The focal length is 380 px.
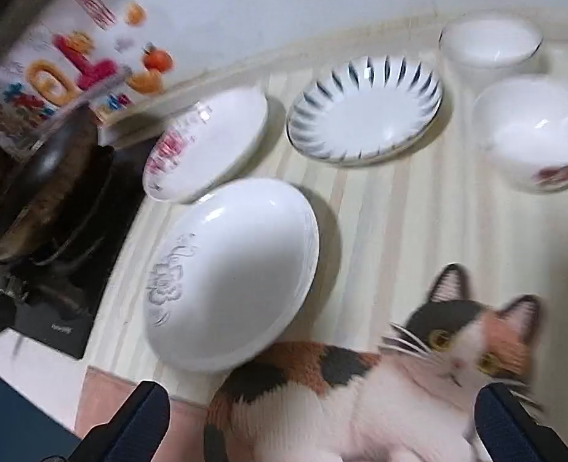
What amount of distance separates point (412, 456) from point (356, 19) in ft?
1.574

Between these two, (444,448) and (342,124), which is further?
(342,124)

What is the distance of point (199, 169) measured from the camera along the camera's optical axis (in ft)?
1.640

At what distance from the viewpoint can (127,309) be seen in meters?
0.427

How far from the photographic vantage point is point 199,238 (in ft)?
1.383

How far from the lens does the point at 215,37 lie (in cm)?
50.7

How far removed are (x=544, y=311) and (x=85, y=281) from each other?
552 millimetres

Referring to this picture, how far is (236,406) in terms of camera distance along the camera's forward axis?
29.4 centimetres

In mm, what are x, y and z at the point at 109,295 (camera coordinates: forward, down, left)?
(460, 78, 232)

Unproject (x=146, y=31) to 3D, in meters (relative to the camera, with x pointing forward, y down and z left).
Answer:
(0.511, -0.316, 0.219)

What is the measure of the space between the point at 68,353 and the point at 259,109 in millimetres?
418

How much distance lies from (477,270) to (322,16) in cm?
37.4

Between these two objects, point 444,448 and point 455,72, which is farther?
point 455,72

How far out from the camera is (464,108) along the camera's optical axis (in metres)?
0.353

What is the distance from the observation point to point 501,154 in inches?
11.21

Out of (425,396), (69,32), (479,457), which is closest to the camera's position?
(479,457)

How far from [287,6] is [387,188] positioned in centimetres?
29.0

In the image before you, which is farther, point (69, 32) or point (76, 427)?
point (69, 32)

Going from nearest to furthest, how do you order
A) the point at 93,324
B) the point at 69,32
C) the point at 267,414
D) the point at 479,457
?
the point at 479,457 < the point at 267,414 < the point at 93,324 < the point at 69,32

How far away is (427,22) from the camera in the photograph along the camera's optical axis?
403 mm

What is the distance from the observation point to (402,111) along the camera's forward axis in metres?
0.388

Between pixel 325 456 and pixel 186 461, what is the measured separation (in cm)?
13.5

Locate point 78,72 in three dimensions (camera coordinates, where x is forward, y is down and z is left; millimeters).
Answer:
(605, -309, 393)
